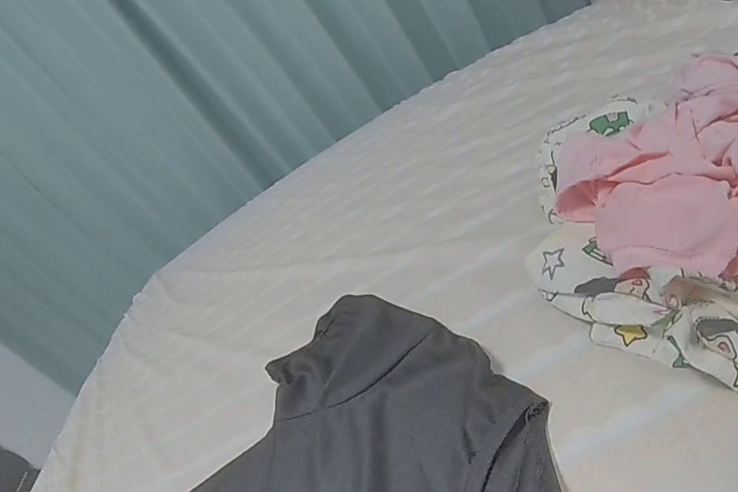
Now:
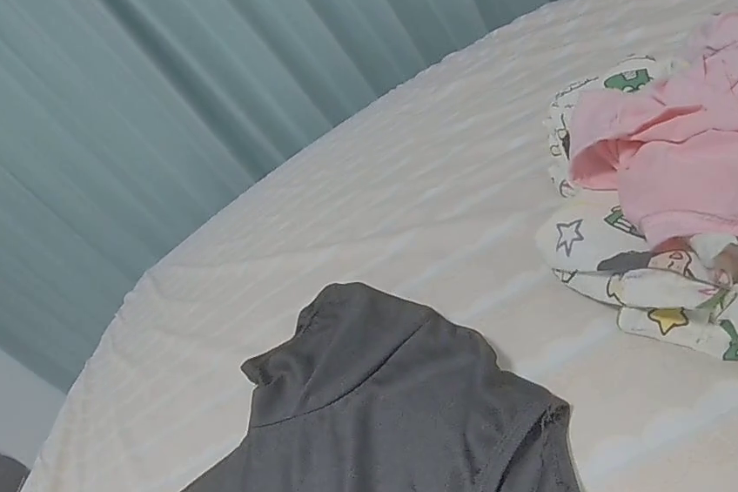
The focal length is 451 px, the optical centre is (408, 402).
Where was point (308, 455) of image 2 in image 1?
[329, 444]
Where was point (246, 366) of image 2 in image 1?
[269, 366]
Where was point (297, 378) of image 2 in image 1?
[316, 378]
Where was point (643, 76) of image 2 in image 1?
[624, 118]
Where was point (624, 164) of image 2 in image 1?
[601, 201]
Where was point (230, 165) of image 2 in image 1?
[236, 172]
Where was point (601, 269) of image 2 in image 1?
[578, 291]
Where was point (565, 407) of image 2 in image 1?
[545, 404]
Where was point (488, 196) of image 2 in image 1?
[486, 219]
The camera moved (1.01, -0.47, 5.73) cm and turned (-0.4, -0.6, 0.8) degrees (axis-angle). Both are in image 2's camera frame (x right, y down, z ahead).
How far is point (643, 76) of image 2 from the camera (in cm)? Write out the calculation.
Match in image 1: (624, 118)
Lens distortion: too large to triangulate
Depth ≈ 28.3 cm
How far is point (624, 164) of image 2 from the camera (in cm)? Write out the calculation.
Match in image 1: (601, 201)
Lens distortion: too large to triangulate
Depth ≈ 25.5 cm
